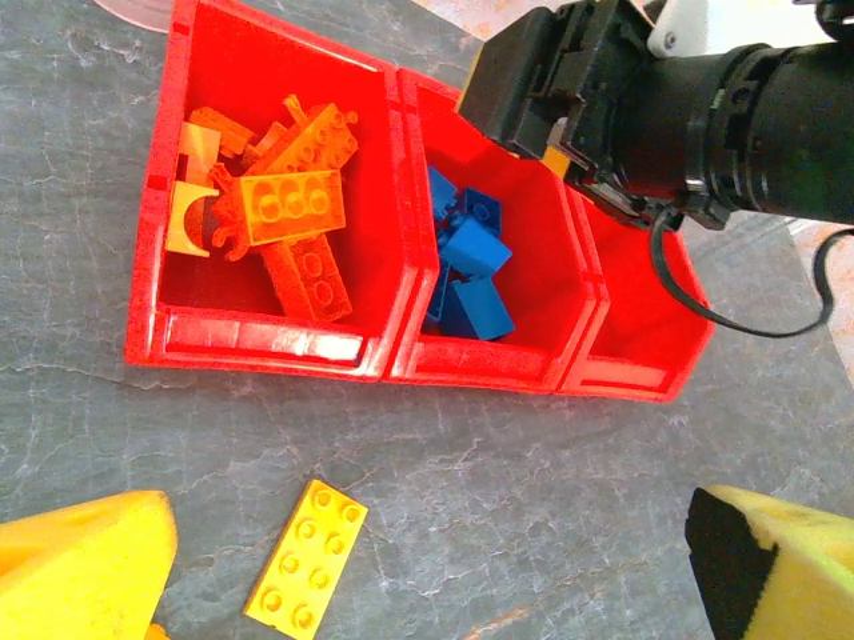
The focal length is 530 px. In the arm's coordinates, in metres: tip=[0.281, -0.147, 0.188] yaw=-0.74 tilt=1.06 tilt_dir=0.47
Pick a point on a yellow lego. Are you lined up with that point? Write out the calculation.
Yellow lego: pixel (291, 594)
Going straight down, the gripper lands at: (215, 571)
Offset right in the picture ≈ 0.032 m
Offset up in the picture ≈ -0.009 m
Picture right, in the arm's axes = (cos(yaw), sin(yaw)) = (cos(-0.74), sin(-0.74)) = (0.738, -0.674)
Picture up, in the arm's axes = (-sin(yaw), cos(yaw)) = (0.674, 0.738)
Move = offset right · picture right + offset up · picture up = 0.032 · (0.738, -0.674) + (-0.009) · (0.674, 0.738) = (0.018, -0.028) m
Target = tip + move = (0.281, -0.147) + (0.018, -0.028) = (0.299, -0.175) m
Length of the move = √(0.018² + (-0.028)²) = 0.033 m
Lined up (within 0.02 m)? 0.033 ≥ 0.02, so no
